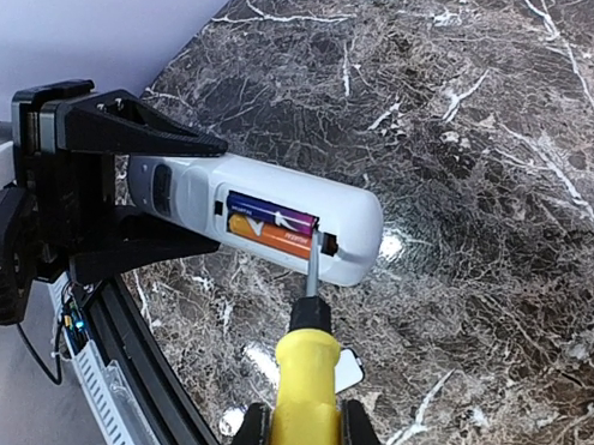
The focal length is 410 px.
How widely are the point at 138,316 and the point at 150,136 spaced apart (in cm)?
31.0

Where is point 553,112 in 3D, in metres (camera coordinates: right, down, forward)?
(0.216, -0.092, 0.292)

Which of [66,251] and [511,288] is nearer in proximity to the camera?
[66,251]

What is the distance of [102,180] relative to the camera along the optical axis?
21.5 centimetres

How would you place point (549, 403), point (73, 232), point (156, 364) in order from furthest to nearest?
point (156, 364)
point (549, 403)
point (73, 232)

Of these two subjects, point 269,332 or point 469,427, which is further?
point 269,332

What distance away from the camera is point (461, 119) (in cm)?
33.3

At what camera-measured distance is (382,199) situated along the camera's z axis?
1.117ft

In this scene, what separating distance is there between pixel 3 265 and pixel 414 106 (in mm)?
348

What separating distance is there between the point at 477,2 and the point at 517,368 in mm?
368

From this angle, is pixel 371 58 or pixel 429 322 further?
pixel 371 58

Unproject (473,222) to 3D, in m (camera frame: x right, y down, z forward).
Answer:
(0.134, 0.001, 0.294)

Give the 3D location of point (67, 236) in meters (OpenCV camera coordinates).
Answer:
(-0.113, 0.008, 0.181)

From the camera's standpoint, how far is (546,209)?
0.268 m

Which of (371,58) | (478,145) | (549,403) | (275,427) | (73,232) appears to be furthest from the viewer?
(371,58)

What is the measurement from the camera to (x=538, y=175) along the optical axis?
280mm

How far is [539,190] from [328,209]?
20.5cm

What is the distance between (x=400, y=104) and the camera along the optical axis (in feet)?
1.217

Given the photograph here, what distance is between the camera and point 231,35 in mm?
572

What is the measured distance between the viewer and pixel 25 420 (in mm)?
455

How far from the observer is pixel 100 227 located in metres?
0.211

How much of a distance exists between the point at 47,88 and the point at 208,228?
106 mm

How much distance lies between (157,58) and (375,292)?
0.572 meters
